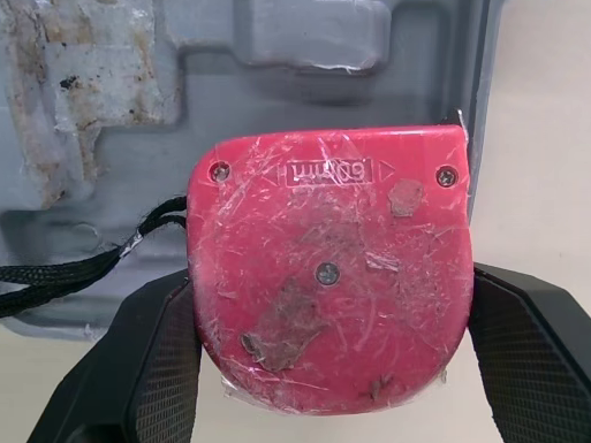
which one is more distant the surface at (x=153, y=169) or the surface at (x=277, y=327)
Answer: surface at (x=153, y=169)
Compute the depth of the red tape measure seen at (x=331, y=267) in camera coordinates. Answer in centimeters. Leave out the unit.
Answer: 9
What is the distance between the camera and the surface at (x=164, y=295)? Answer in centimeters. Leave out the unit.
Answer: 8
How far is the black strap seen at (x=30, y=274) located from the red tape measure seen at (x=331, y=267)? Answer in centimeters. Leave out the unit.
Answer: 7
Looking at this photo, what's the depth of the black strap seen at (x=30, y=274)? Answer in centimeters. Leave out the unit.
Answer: 11
